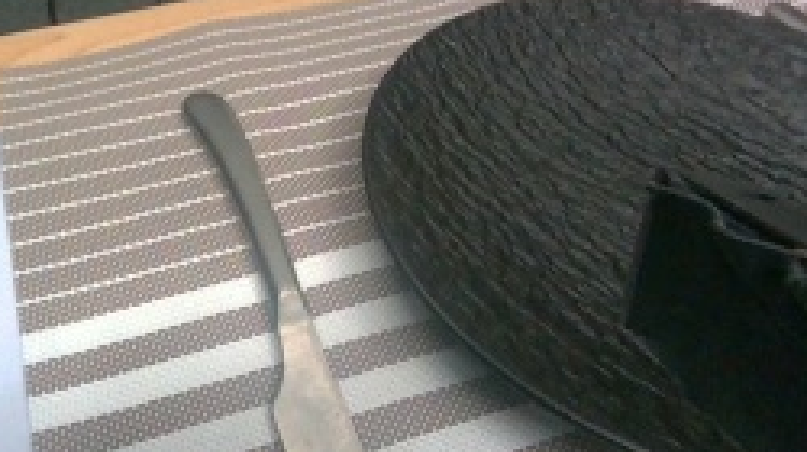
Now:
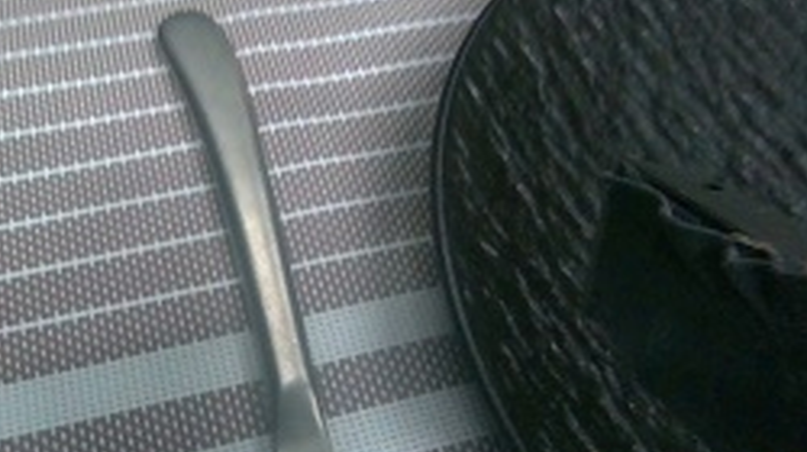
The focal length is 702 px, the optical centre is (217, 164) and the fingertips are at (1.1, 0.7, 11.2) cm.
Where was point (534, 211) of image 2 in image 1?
[435, 179]
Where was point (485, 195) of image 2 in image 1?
[400, 169]
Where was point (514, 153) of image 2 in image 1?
[419, 146]
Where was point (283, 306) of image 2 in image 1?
[278, 252]
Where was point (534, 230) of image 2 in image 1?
[435, 189]
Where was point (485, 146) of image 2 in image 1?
[399, 143]
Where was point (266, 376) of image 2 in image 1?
[270, 296]
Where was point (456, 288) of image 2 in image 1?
[391, 237]
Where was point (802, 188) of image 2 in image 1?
[619, 156]
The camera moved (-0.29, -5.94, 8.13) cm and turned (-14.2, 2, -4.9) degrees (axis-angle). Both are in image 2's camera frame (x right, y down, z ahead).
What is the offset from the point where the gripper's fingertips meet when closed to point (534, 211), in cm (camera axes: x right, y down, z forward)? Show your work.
In image 1: (435, 179)
Lens distortion: small
With the camera's turn undone = (435, 179) rotated by (14.2, -2, 4.9) degrees = (418, 21)
Shift in y = 21 − 211 = -190 px
Pixels from centre = 21 − 164 = -143 px
Depth = (focal length × move down − pixels from centre × move ahead) / shift = (702 × (-5.94) − (-143) × 8.13) / (-190) = (-4169.88 − (-1162.59)) / (-190) = -3007.29 / (-190) = 15.8 cm
Right of the camera = (x − centre x) × depth / focal length = (534 − 217) × 15.8 / 702 = 7.1 cm
Down from the camera = (y − centre y) × depth / focal length = (211 − 164) × 15.8 / 702 = 1.1 cm
From the fingertips = (right, down, depth) − fingertips = (7.1, 1.1, 15.8) − (1.1, 0.7, 11.2) = (6.0, 0.4, 4.6) cm
Would the fingertips close on that exact spot? no
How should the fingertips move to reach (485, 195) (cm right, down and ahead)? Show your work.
In image 1: (400, 169)
Lens distortion: small
With the camera's turn undone = (400, 169) rotated by (14.2, -2, 4.9) degrees = (385, 8)
Shift in y = 8 − 195 = -187 px
Pixels from centre = 8 − 164 = -156 px
Depth = (focal length × move down − pixels from centre × move ahead) / shift = (702 × (-5.94) − (-156) × 8.13) / (-187) = (-4169.88 − (-1268.28)) / (-187) = -2901.6 / (-187) = 15.5 cm
Right of the camera = (x − centre x) × depth / focal length = (485 − 217) × 15.5 / 702 = 5.9 cm
Down from the camera = (y − centre y) × depth / focal length = (195 − 164) × 15.5 / 702 = 0.7 cm
From the fingertips = (right, down, depth) − fingertips = (5.9, 0.7, 15.5) − (1.1, 0.7, 11.2) = (4.8, 0.0, 4.3) cm
Would the fingertips close on that exact spot? no
